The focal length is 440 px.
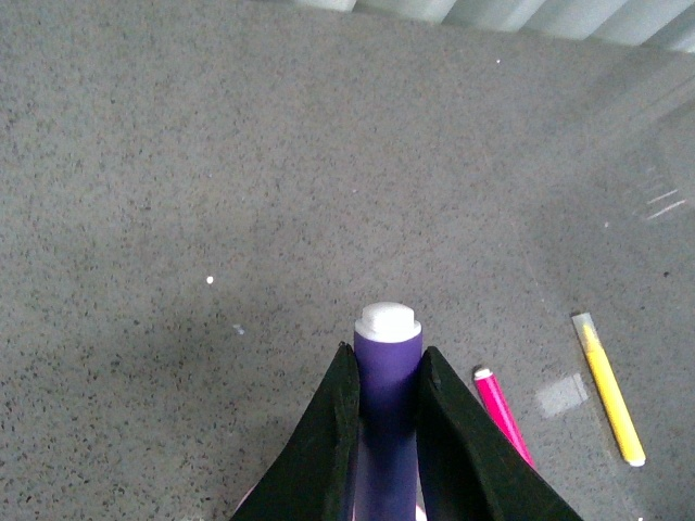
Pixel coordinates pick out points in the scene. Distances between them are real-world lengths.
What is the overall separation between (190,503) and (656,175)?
24.14 inches

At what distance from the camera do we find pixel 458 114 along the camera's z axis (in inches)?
17.51

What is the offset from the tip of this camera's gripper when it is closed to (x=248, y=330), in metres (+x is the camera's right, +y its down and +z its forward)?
(-0.074, 0.021, 0.184)

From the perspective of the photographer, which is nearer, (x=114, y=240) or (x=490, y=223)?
(x=114, y=240)

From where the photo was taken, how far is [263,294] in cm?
29.9

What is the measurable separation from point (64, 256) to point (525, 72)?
20.40 inches

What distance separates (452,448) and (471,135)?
42.0 centimetres

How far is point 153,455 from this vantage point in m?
0.241

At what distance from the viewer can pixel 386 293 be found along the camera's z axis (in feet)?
1.096

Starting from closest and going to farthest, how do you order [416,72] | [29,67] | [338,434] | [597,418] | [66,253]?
1. [338,434]
2. [66,253]
3. [29,67]
4. [597,418]
5. [416,72]

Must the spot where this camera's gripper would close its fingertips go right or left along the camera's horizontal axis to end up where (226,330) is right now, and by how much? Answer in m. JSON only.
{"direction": "left", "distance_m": 0.087}

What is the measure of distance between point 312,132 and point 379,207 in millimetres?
86

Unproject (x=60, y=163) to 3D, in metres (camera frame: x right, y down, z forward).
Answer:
(-0.189, -0.068, 0.283)

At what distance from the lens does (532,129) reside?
0.481 meters

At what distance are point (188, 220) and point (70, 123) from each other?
105mm

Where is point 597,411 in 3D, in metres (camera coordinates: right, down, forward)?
(0.214, 0.124, 0.366)

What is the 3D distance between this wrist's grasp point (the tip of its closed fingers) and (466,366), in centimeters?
25.5

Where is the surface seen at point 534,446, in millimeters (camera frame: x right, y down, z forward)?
(145, 139, 332)

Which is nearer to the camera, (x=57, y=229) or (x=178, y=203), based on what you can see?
(x=57, y=229)

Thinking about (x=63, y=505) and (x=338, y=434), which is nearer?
(x=338, y=434)

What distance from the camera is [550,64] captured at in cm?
54.6

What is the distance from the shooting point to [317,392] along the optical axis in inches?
3.21

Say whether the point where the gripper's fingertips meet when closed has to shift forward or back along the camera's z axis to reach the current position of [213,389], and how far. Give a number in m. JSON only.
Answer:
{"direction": "forward", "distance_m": 0.163}

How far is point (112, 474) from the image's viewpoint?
0.231 meters

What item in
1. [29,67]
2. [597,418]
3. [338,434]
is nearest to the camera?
[338,434]

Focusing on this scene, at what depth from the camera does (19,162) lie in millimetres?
274

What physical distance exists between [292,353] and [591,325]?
0.888 ft
